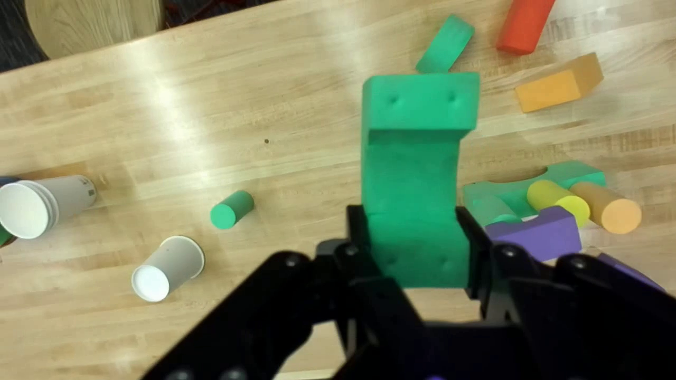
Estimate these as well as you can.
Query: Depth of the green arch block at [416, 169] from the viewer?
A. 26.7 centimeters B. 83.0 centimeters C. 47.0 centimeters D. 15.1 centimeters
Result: D.
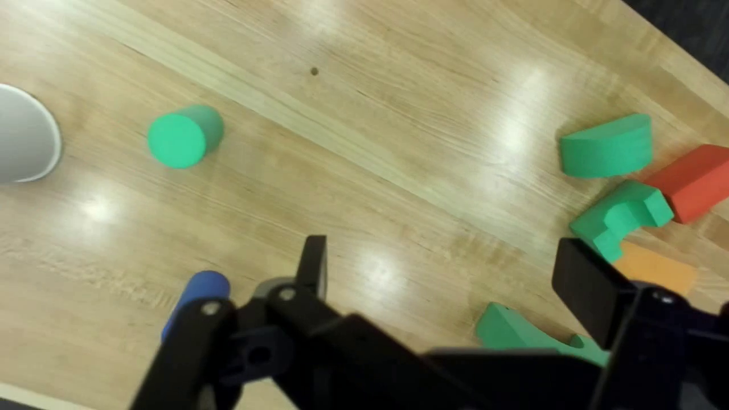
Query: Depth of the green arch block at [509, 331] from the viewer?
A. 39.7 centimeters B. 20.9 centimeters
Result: A.
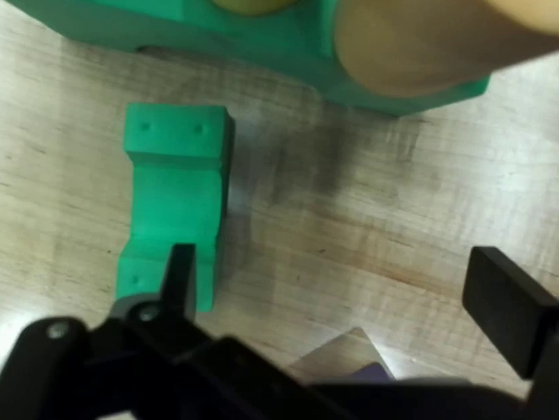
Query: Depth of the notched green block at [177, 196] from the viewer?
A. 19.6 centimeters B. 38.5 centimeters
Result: A.
